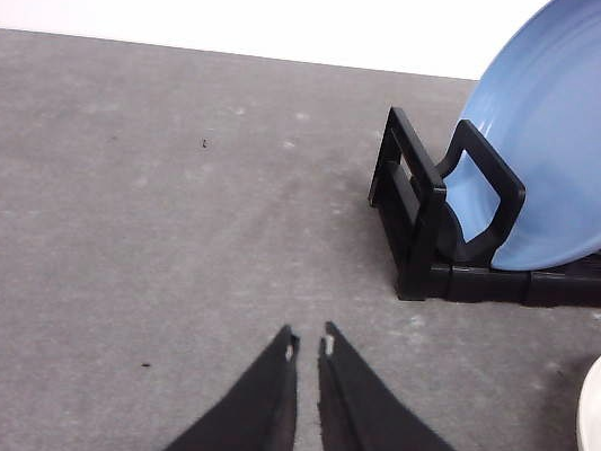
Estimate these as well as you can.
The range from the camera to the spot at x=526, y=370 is 28.1 centimeters.
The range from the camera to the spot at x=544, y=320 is 31.8 centimeters.
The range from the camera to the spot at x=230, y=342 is 27.2 centimeters.
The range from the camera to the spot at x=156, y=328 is 27.4 centimeters.
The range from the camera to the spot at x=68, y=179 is 38.3 centimeters.
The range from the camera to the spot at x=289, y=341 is 11.5 centimeters.
